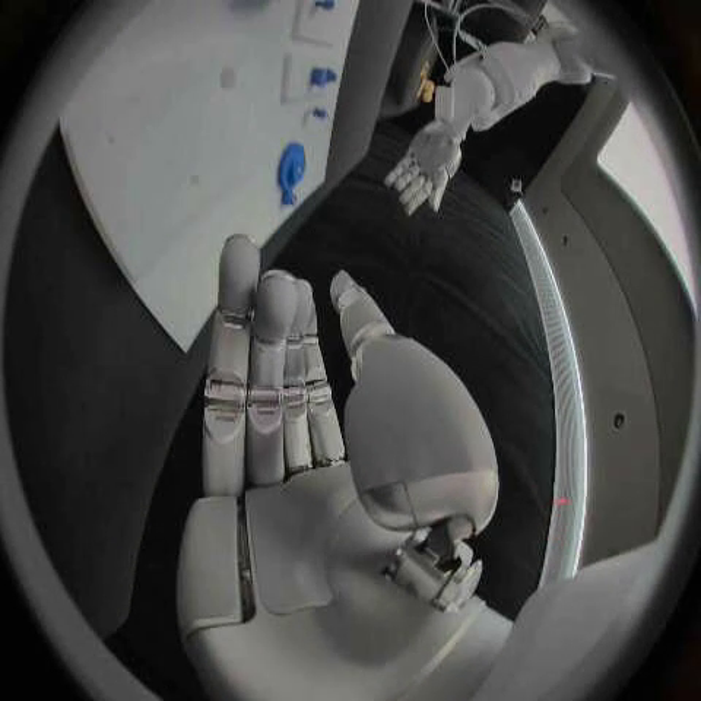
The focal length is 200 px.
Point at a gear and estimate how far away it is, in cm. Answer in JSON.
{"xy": [291, 168], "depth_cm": 23.2}
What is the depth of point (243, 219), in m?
0.21
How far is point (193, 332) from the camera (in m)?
0.20
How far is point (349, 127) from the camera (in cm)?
38.1
